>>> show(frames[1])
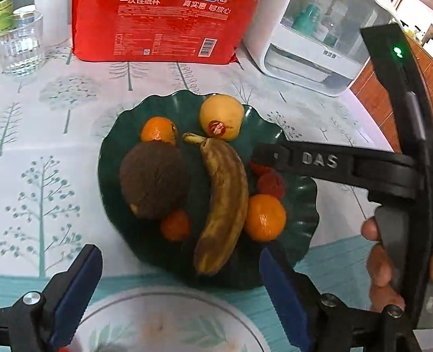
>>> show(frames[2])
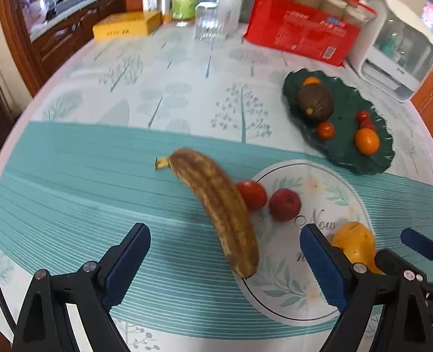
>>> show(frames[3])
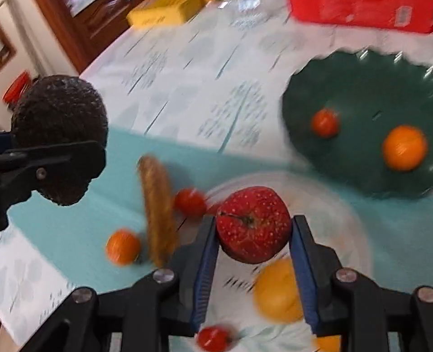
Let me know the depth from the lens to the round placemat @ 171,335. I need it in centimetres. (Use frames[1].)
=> 17.2cm
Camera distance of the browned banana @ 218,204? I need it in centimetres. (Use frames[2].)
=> 16.6cm
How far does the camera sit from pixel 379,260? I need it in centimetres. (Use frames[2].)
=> 11.0cm
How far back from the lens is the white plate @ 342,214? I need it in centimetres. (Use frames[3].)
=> 24.8cm
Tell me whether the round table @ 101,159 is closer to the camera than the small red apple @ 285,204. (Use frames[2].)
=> no
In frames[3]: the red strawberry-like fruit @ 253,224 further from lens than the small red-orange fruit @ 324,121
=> no
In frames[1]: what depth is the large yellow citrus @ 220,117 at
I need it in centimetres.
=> 27.3cm
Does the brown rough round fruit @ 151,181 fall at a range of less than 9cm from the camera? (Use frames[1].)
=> no
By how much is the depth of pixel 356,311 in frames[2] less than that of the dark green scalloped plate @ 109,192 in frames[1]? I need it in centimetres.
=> 15.4cm
